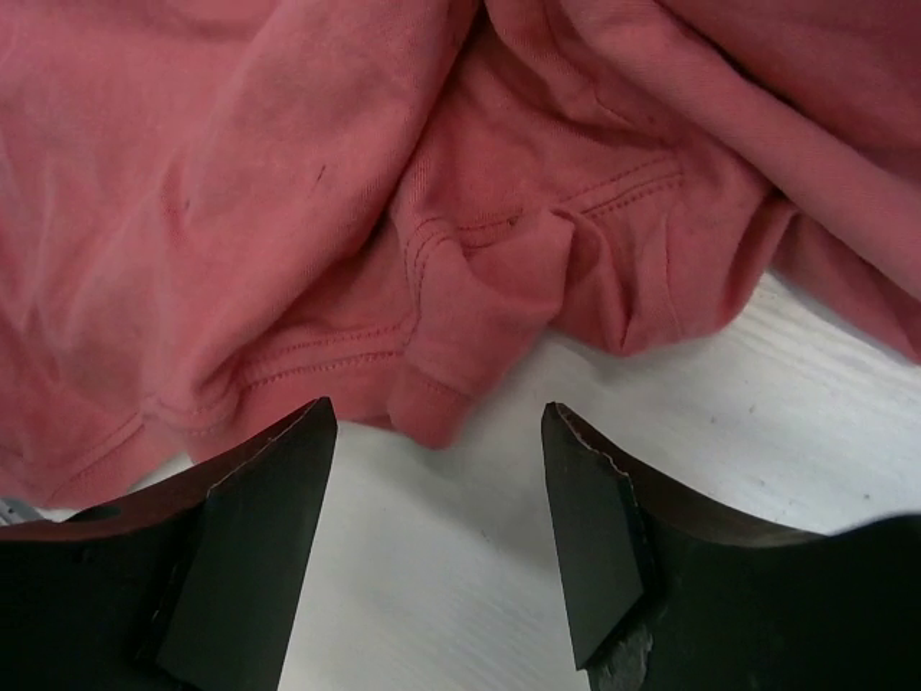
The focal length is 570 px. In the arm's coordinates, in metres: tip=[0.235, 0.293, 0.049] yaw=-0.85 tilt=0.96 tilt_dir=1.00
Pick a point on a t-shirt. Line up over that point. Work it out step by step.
T-shirt: pixel (288, 173)
Going straight down, the gripper lands at: (437, 416)
Offset right in the image ≈ -0.040 m
Offset up in the image ≈ 0.066 m
Image right, in the arm's axes = (cos(yaw), sin(yaw)) = (cos(-0.85), sin(-0.85)) = (0.660, -0.751)
Image up, in the arm's axes = (-sin(yaw), cos(yaw)) = (0.751, 0.660)
Move = offset right × image right + offset up × image up = -0.040 × (0.660, -0.751) + 0.066 × (0.751, 0.660) = (0.023, 0.074) m
Goal = tip + move = (0.235, 0.293) + (0.023, 0.074) = (0.258, 0.367) m
Distance to move = √(0.023² + 0.074²) = 0.077 m
Lined up before the move (within 0.02 m)? 0.077 ≥ 0.02, so no
